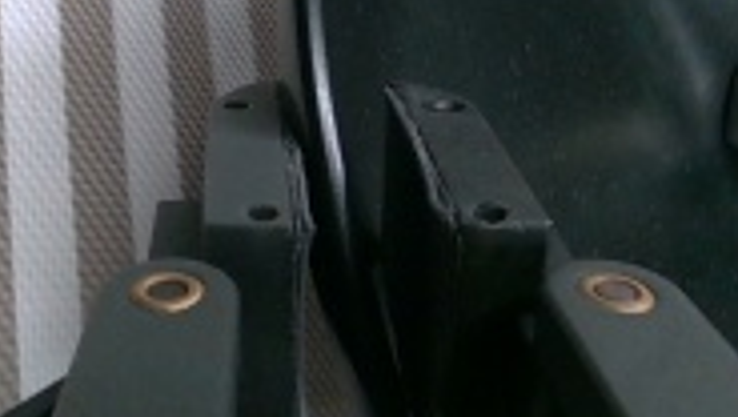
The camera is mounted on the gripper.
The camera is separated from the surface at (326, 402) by 172 mm.
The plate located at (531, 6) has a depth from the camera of 204 mm.
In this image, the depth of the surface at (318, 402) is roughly 171 mm.
